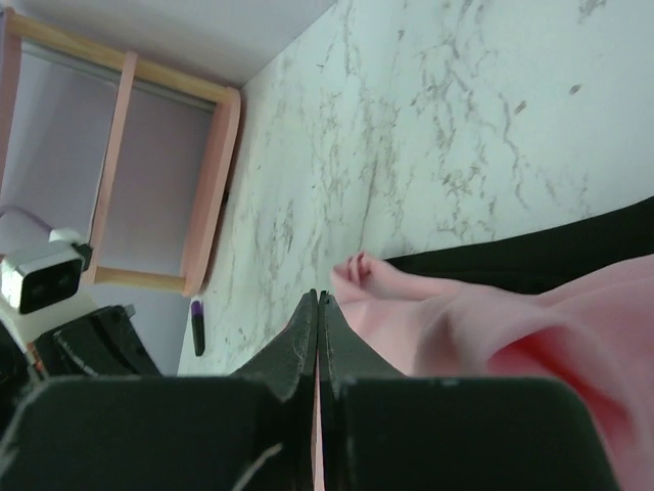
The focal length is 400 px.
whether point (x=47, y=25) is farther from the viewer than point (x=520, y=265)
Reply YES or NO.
YES
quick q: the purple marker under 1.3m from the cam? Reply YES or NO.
YES
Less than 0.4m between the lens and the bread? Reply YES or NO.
No bread in view, so I can't say.
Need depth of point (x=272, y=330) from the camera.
0.432m
